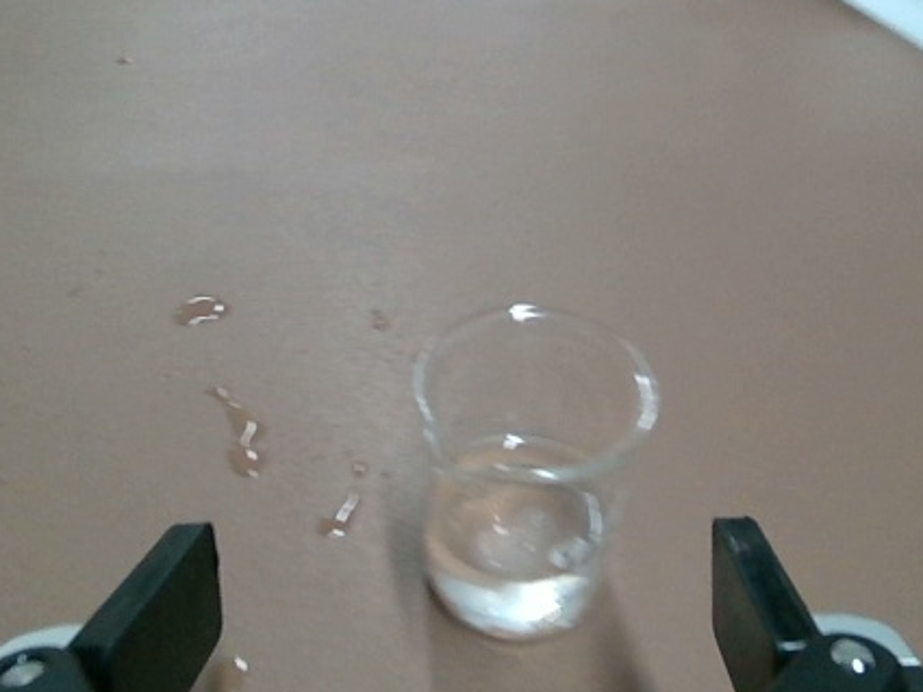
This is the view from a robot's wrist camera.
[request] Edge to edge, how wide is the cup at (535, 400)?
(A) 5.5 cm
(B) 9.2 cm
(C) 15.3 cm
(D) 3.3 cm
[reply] A
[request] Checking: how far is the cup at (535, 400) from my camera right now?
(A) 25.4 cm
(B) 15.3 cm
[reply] A
